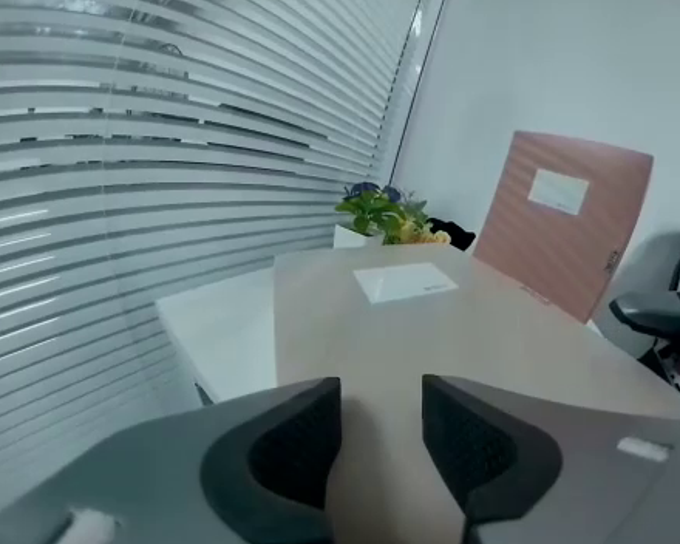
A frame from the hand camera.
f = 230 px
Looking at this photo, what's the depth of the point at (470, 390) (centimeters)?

7.6 cm

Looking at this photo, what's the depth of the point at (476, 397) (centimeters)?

7.0 cm

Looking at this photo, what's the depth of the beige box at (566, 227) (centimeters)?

24.0 cm

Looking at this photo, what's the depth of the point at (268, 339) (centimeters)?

22.3 cm

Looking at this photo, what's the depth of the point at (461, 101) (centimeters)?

61.2 cm

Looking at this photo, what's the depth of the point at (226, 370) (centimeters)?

18.3 cm

